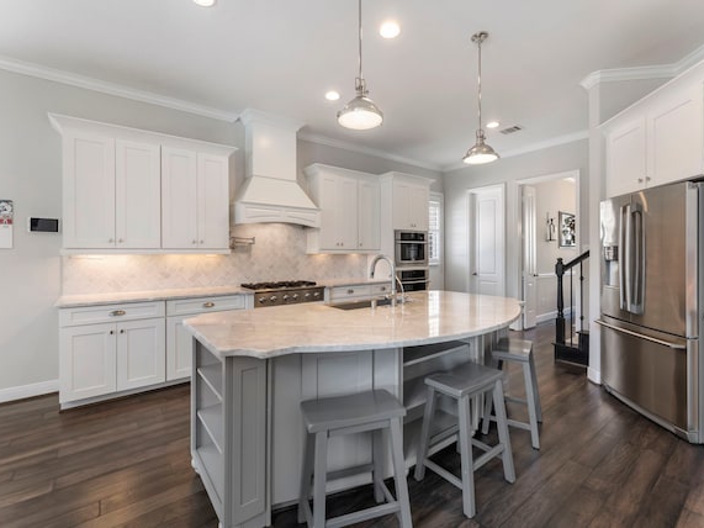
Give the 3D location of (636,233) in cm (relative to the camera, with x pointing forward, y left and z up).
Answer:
(276, -225, 24)

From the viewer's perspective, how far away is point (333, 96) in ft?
12.0

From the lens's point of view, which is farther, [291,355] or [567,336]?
[567,336]

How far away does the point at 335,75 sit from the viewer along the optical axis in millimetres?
3274

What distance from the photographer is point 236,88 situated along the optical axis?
348 centimetres

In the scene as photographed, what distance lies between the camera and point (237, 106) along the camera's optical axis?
12.8 ft

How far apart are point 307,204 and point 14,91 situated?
2901 mm

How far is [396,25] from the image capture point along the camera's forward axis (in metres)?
2.53

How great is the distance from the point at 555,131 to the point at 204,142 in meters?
4.58

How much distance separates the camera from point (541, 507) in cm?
177

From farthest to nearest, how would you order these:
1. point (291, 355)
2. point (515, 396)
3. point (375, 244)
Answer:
point (375, 244) > point (515, 396) > point (291, 355)

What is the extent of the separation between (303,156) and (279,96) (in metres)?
1.19

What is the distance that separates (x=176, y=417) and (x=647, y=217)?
401cm

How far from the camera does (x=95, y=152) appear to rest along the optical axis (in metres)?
3.04

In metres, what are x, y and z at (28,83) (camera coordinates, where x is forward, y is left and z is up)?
(3.04, 2.94, 1.64)

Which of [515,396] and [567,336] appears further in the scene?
[567,336]

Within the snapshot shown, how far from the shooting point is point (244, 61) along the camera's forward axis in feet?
9.83

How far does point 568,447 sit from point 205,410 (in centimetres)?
238

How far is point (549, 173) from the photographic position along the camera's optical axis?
5271mm

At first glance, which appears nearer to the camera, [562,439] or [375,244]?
[562,439]

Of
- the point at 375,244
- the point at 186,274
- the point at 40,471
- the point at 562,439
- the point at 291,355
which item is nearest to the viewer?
the point at 291,355

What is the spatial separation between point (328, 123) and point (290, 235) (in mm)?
1544

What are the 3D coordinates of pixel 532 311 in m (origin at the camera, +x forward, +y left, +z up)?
(6.01, -3.11, -0.82)
